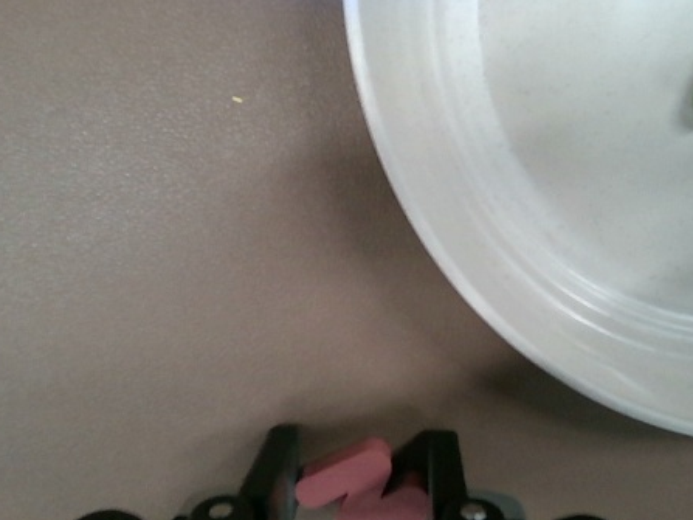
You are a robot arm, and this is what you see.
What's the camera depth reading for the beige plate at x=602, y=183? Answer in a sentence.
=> I'd say 13.7 cm.
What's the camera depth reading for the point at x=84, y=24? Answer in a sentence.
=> I'd say 14.5 cm.
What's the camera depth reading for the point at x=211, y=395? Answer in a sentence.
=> I'd say 15.7 cm.
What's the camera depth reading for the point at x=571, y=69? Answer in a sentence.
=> I'd say 13.3 cm.
